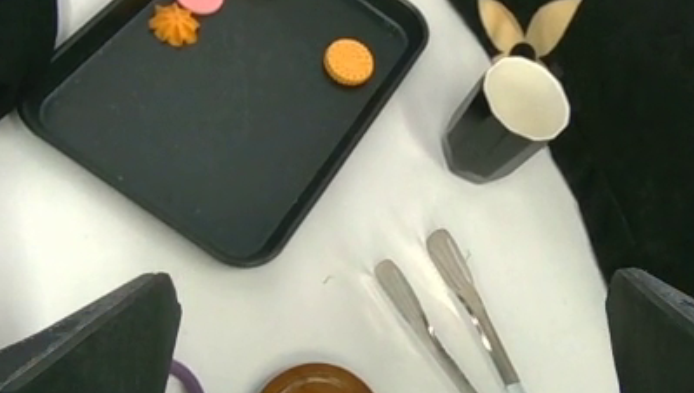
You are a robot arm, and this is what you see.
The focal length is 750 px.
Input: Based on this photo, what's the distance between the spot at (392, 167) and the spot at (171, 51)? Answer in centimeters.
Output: Best guess: 22.2 centimeters.
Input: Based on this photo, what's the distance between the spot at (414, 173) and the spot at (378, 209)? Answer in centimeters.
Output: Best guess: 5.7 centimeters.
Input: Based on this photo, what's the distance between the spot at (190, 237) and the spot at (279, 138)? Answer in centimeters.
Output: Best guess: 12.9 centimeters.
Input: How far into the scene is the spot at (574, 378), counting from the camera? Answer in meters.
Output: The spot at (574, 378) sits about 0.665 meters away.
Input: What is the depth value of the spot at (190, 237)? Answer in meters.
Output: About 0.594 meters.
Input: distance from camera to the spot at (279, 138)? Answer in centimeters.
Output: Close to 67.1 centimeters.
